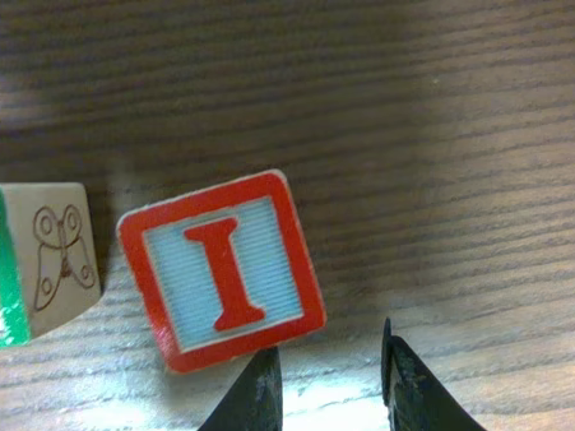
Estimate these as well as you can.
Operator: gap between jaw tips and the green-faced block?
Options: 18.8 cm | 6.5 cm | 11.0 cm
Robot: 6.5 cm
